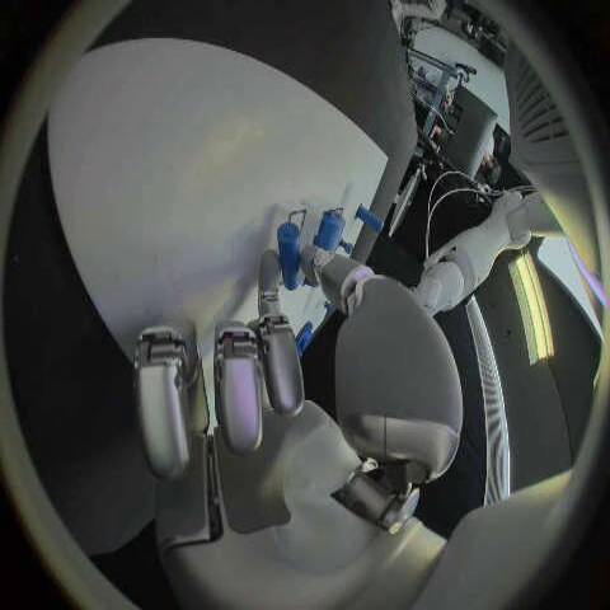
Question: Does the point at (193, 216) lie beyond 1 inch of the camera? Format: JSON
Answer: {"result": true}

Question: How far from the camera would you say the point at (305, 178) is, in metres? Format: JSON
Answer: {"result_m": 0.118}

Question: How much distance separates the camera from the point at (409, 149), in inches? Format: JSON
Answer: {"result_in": 14.9}

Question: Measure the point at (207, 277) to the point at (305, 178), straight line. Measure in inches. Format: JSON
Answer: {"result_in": 3.6}

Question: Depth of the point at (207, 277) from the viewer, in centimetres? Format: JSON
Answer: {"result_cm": 9.3}

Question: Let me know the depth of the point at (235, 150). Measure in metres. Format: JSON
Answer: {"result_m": 0.066}

